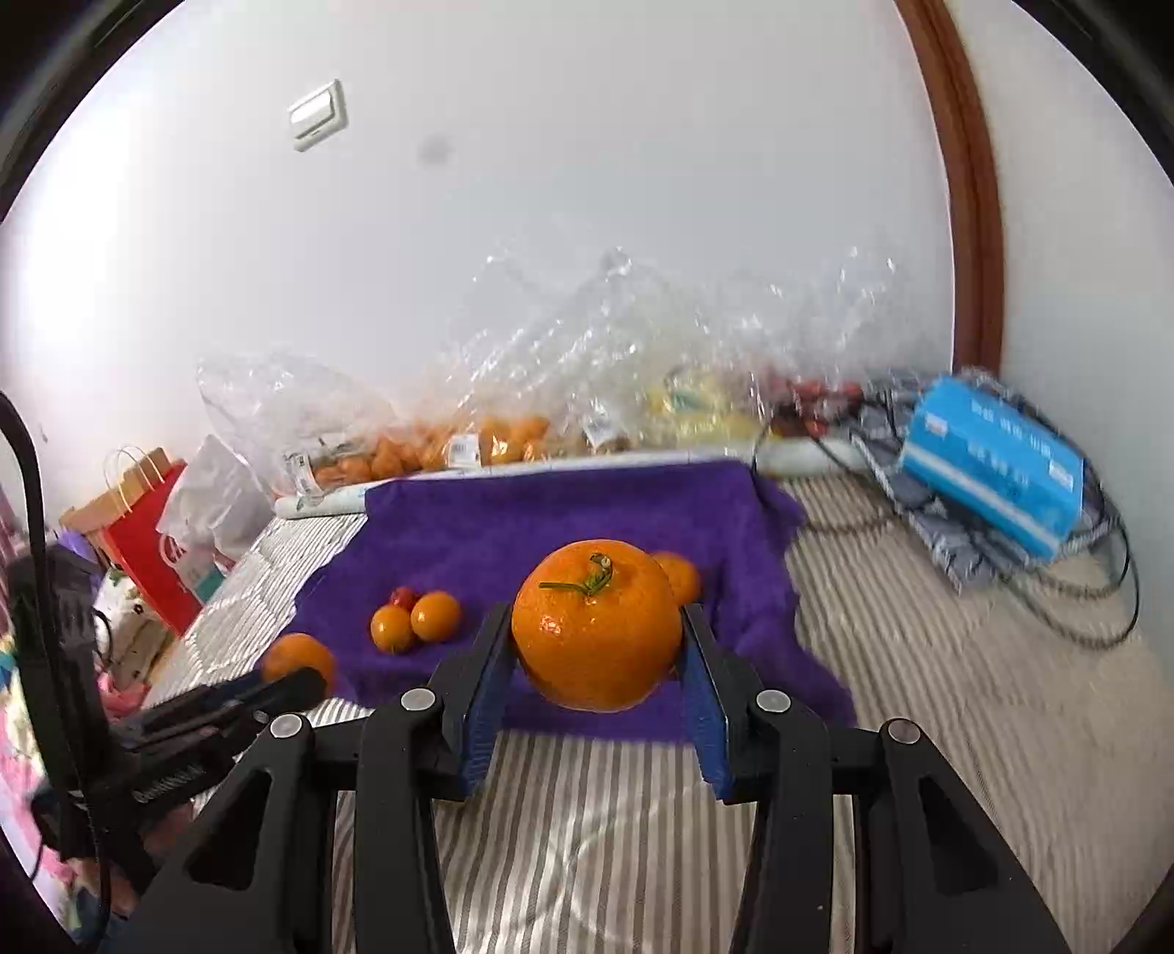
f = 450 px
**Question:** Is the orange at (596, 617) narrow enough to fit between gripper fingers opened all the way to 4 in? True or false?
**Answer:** true

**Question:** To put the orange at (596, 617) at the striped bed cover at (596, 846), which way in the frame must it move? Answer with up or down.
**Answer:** down

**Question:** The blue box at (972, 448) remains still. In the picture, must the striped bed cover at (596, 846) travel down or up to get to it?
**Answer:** up

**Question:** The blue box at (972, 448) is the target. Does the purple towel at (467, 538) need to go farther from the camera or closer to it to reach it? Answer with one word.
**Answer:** closer

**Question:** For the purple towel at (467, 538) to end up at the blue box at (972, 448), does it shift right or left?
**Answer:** right

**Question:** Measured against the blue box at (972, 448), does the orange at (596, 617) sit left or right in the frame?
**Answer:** left

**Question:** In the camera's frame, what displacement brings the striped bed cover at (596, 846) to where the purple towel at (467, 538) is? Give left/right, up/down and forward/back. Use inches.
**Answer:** left by 4.4 in; up by 5.0 in; forward by 8.5 in

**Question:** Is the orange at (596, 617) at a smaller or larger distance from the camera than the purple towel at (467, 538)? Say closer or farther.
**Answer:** closer

